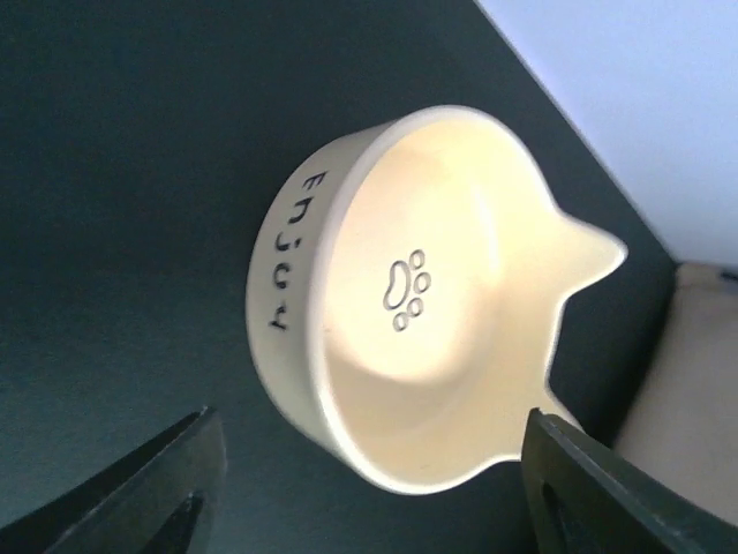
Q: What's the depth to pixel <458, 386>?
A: 19.0 centimetres.
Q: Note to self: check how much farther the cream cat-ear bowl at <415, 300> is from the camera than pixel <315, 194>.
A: 5.0 centimetres.
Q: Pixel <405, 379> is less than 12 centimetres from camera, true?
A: No.
